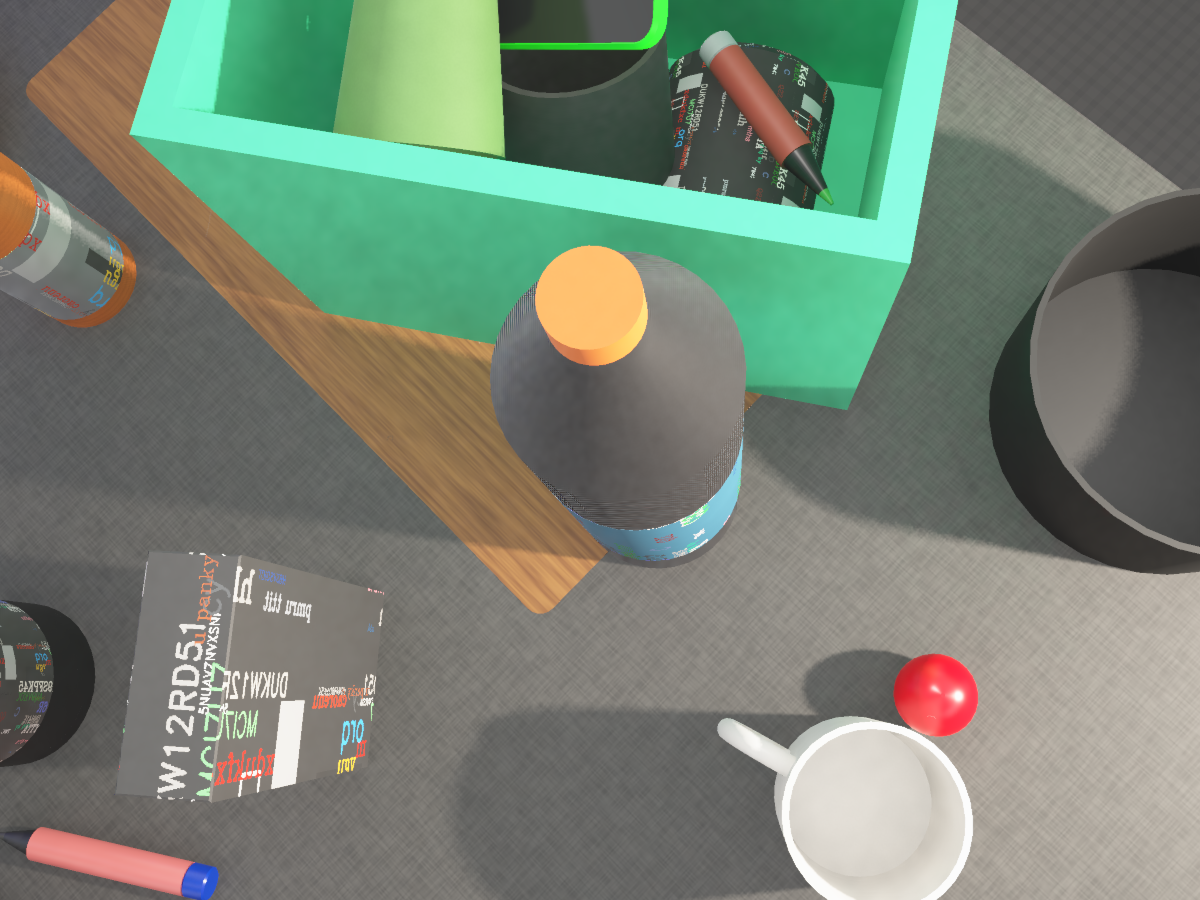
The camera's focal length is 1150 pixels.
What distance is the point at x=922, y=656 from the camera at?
56.2 centimetres
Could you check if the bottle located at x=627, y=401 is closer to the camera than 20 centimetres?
no
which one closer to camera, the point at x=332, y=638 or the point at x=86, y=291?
the point at x=332, y=638
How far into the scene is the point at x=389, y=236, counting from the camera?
49.7 centimetres
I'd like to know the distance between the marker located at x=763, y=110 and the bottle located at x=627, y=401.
24.9 centimetres
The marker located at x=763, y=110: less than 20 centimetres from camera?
no
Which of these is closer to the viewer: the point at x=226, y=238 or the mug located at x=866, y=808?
the mug located at x=866, y=808
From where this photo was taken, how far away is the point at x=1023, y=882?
55.9 centimetres
